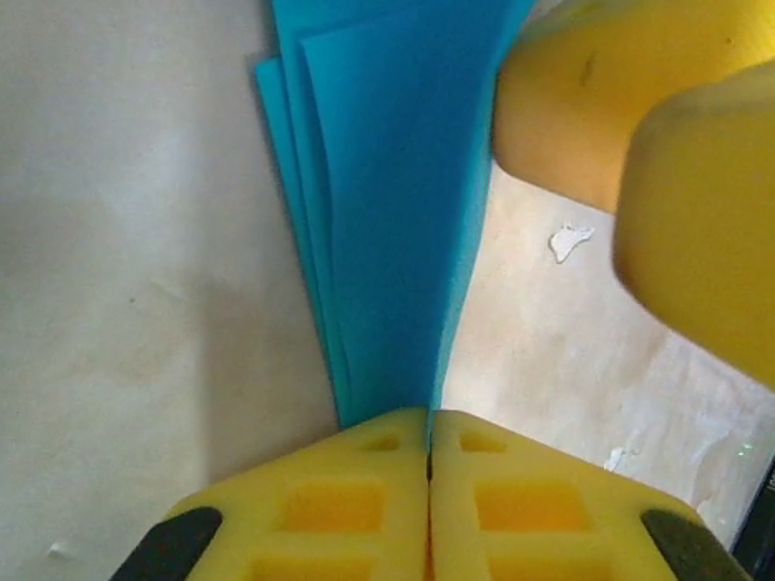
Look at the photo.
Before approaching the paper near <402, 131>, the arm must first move 0.3 cm left and 4.6 cm up.
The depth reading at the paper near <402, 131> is 7.6 cm.
